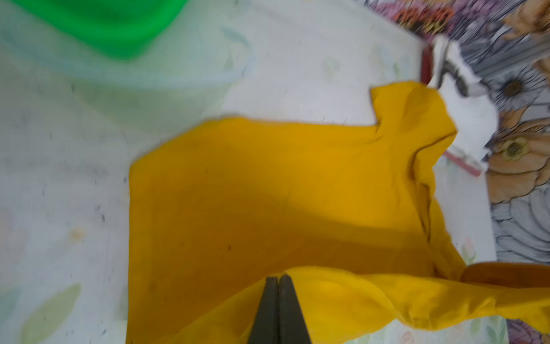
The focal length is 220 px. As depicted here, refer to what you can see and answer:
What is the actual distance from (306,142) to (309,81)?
0.11 metres

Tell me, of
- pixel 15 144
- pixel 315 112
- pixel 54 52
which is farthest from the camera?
pixel 315 112

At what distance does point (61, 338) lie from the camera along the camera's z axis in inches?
8.61

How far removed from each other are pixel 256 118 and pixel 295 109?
0.238 ft

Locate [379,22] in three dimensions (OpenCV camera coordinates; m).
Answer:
(0.241, -0.322, 0.498)

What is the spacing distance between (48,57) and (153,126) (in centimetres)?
12.0

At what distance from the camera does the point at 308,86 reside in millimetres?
384

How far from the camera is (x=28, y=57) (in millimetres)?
236

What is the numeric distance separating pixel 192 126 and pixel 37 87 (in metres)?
0.15

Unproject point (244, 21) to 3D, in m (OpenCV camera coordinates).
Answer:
(-0.049, -0.225, 0.350)

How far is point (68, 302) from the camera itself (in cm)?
22.4

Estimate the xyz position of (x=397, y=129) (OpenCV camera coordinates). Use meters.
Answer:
(0.255, -0.084, 0.459)

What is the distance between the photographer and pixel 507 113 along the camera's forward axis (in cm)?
63.1

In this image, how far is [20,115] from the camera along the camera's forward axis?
22.7 centimetres

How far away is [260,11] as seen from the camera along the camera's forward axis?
36.5cm

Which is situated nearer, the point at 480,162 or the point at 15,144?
the point at 15,144

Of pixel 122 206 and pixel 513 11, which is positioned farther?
pixel 513 11

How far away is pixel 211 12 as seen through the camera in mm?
329

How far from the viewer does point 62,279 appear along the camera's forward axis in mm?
224

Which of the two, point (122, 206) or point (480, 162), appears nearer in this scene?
point (122, 206)

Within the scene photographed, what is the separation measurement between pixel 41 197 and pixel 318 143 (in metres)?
0.34

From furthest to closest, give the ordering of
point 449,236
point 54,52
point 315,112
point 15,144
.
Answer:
point 449,236
point 315,112
point 54,52
point 15,144

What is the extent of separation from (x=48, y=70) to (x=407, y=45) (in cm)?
66.6
